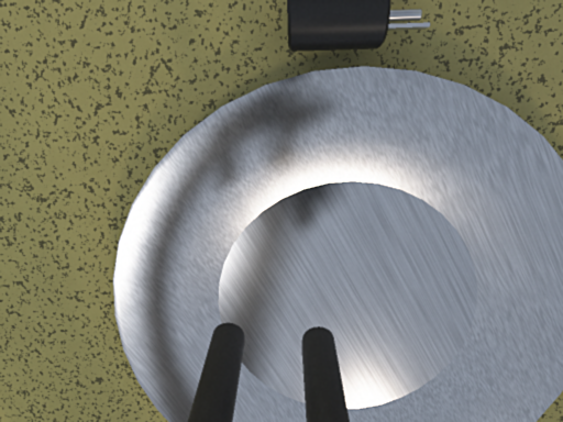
how far is the surface at (544, 204) from the plug near (344, 23) in real life Answer: roughly 12.8 cm
closest to cam between the plug near (344, 23) and the plate near (354, 251)? Answer: the plug
how far away is the surface at (528, 263) from the camera in this shot Answer: roughly 19.2 cm
Distance of the surface at (243, 171) from the lens? Answer: roughly 18.4 cm
For this image, is the camera closer to the surface at (266, 102) or not, when compared with the surface at (90, 147)? Write 1 for yes and 0 for no. Answer: 1
Work out how far the surface at (227, 273) is from the camera's viewpoint. Answer: roughly 20.8 cm
How far away from the viewer does the surface at (544, 204) sit? Answer: roughly 17.9 cm
From this vantage point, how far off is the surface at (86, 119)? Answer: roughly 19.0 cm
